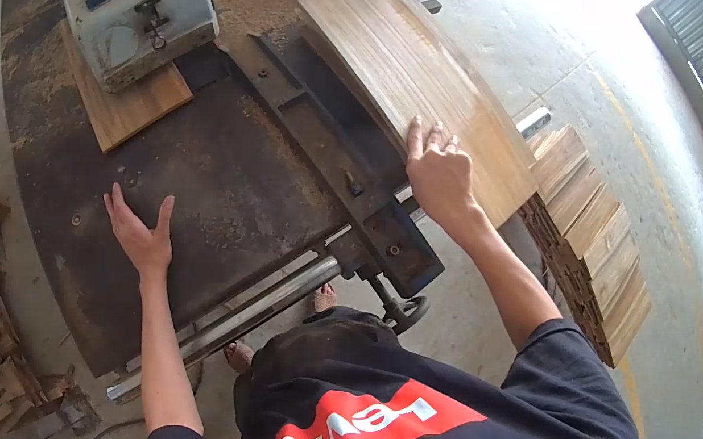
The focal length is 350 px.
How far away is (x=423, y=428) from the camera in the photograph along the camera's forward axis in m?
0.236

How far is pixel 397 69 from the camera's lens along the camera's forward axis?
55.0 cm

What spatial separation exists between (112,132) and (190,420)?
536mm

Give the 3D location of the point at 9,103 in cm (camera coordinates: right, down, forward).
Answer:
(-83.0, -30.7, 51.3)

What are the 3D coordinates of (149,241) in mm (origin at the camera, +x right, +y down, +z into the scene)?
(-314, 34, 481)

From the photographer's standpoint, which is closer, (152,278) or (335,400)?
(335,400)

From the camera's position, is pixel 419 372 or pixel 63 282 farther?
pixel 63 282

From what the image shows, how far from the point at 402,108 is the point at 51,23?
0.952 metres

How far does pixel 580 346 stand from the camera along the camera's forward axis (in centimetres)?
28.8

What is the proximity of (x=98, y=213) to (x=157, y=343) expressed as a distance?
303 mm

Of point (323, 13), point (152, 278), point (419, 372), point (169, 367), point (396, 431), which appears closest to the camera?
point (396, 431)

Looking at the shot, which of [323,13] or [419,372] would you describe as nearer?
[419,372]

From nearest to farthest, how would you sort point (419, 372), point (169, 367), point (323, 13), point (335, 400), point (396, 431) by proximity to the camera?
point (396, 431)
point (335, 400)
point (419, 372)
point (169, 367)
point (323, 13)

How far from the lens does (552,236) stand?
1425 millimetres

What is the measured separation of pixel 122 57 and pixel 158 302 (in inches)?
17.47

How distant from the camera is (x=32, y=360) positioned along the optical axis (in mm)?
953

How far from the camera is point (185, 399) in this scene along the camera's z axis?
0.372 metres

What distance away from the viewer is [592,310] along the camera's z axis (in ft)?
4.520

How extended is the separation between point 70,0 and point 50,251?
483 mm

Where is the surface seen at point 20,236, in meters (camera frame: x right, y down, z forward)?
(-1.646, 0.072, 1.162)

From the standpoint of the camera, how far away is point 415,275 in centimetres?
59.7

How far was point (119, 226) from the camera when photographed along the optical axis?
0.487 metres

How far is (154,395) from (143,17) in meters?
0.592
